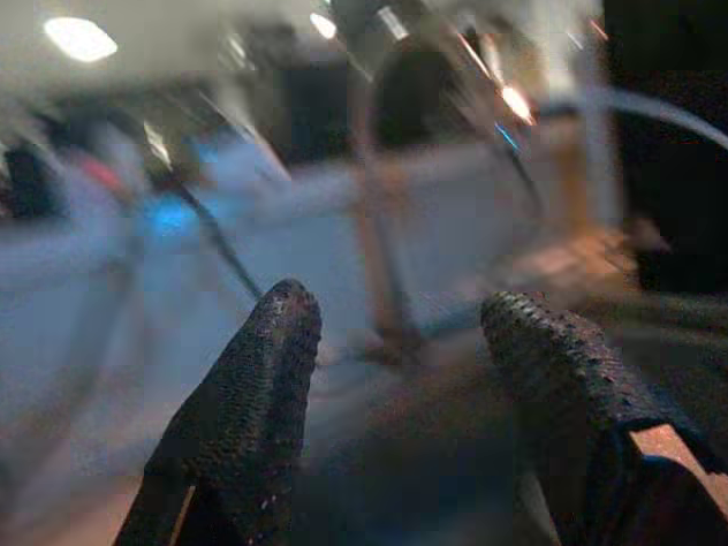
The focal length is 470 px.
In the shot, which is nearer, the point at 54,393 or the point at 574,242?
the point at 54,393

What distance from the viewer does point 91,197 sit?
1.358 ft

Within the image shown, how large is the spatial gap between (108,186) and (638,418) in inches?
18.00

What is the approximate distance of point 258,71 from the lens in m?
0.493

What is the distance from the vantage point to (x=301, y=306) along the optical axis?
0.094 metres

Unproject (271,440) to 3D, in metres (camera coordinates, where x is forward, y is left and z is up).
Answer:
(0.068, 0.013, -0.024)

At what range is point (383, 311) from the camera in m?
0.544

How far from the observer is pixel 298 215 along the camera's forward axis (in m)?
0.490

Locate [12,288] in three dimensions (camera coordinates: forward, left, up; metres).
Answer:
(0.380, 0.287, -0.013)

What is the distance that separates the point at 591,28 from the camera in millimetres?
528

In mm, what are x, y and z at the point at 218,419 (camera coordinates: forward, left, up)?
(66, 21, -21)

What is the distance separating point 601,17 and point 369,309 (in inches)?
16.24

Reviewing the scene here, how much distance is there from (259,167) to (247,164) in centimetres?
1.3

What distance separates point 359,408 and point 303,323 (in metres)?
0.386

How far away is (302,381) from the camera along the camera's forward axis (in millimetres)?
87

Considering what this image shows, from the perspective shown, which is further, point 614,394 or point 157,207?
point 157,207

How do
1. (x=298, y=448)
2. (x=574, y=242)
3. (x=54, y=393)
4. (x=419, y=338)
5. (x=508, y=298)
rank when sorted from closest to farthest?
(x=298, y=448) < (x=508, y=298) < (x=54, y=393) < (x=419, y=338) < (x=574, y=242)

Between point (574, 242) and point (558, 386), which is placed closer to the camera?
point (558, 386)

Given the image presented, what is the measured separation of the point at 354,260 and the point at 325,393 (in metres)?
0.149

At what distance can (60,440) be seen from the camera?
1.369 ft

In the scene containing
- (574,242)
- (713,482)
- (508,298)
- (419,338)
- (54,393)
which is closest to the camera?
(713,482)

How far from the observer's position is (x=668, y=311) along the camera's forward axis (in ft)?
1.634

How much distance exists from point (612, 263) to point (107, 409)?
593 millimetres
